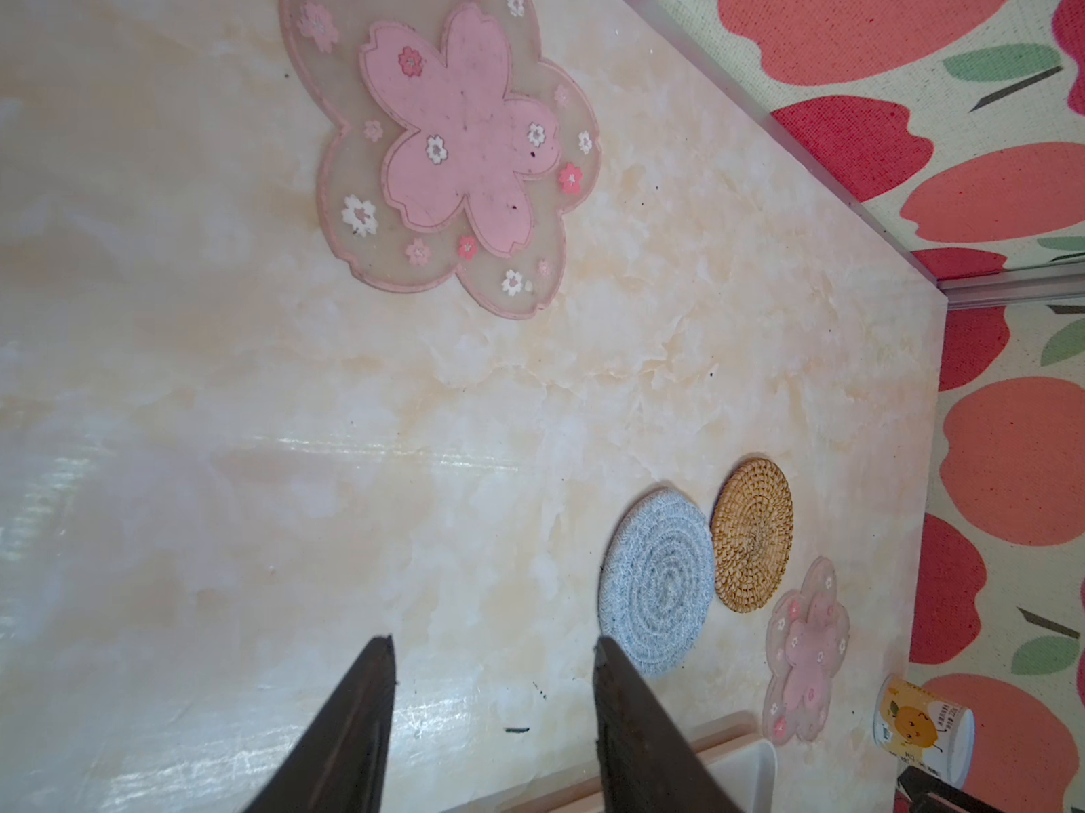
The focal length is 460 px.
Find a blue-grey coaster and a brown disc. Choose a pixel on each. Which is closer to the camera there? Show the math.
Blue-grey coaster: pixel (658, 568), depth ≈ 28.0 cm
Brown disc: pixel (753, 509), depth ≈ 33.9 cm
Compare the depths: 28.0 < 33.9
Closer to the camera: blue-grey coaster
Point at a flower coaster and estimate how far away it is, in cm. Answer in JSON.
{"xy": [464, 156], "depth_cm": 20.2}
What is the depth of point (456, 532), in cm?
20.9
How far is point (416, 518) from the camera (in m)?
0.198
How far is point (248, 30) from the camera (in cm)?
15.7
